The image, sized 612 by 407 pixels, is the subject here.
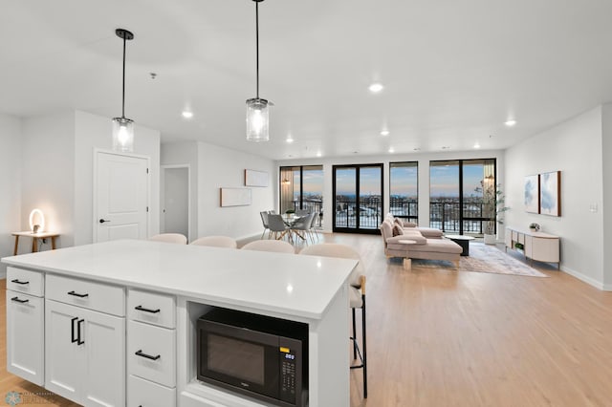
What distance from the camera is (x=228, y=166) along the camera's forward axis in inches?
299

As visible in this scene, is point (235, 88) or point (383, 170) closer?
point (235, 88)

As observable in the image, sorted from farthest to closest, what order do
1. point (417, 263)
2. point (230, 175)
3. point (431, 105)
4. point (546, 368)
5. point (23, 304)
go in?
point (230, 175) > point (417, 263) > point (431, 105) > point (546, 368) > point (23, 304)

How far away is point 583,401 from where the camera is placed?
1.78 metres

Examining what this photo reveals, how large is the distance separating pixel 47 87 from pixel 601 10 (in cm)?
521

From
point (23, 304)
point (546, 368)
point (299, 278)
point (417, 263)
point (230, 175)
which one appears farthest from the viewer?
point (230, 175)

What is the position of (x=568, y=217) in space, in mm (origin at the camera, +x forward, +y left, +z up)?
(4633, -4372, -231)

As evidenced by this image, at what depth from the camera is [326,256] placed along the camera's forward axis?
2.25 m

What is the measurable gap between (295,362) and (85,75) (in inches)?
139

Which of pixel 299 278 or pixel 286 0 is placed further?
pixel 286 0

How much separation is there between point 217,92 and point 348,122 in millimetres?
2360

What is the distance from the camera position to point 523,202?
6277 mm

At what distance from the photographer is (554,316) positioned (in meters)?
3.01

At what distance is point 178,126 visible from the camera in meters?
5.12

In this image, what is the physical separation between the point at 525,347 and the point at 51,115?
6613 mm

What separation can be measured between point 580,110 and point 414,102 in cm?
263

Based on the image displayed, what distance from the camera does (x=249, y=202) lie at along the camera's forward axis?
8.56 metres

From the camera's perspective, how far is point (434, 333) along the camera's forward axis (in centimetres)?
263

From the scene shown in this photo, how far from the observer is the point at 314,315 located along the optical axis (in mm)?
1030

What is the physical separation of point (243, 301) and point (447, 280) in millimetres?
4039

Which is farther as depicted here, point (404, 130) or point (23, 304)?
point (404, 130)

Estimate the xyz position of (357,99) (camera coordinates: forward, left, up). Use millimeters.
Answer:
(3705, -681, 1382)

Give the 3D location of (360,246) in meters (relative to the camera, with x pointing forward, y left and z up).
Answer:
(7.20, -1.40, -1.13)
